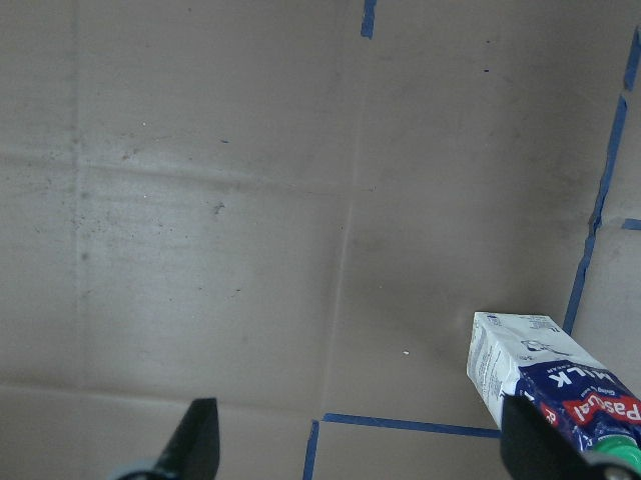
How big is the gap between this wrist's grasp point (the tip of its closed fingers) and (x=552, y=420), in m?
0.226

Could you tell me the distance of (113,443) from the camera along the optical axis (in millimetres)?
496

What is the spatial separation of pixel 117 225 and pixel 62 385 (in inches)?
7.29

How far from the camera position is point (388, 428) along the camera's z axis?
19.36 inches

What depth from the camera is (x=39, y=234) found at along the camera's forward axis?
1.449 ft

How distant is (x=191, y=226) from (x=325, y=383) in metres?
0.208

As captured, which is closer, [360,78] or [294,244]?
[360,78]

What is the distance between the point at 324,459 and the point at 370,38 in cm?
42.5

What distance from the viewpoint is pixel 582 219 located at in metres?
0.440

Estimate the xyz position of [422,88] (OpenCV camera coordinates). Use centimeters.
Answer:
(8.9, -13.6, 41.1)

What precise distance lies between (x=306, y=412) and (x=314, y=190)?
9.20 inches

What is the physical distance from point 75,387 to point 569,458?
19.50 inches

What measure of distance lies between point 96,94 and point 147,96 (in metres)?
0.045

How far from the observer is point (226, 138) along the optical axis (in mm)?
421

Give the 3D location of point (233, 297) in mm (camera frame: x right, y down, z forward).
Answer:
(-86, 55, 457)

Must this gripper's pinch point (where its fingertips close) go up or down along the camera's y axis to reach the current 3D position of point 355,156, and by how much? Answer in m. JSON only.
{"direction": "up", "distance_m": 0.136}

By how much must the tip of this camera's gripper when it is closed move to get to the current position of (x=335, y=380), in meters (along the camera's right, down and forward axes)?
(0.001, 0.085, 0.318)

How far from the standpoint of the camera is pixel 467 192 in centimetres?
43.3

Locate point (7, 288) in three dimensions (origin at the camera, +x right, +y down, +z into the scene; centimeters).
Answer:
(-30.8, 4.6, 45.4)

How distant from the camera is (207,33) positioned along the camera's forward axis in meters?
0.400

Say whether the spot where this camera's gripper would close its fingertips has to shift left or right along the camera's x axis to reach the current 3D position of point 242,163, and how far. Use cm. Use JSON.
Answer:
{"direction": "left", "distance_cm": 8.5}

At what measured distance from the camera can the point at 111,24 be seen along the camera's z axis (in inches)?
15.67

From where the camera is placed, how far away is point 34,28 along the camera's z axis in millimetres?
398

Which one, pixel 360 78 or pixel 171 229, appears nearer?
pixel 360 78

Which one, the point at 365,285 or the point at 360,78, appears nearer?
the point at 360,78
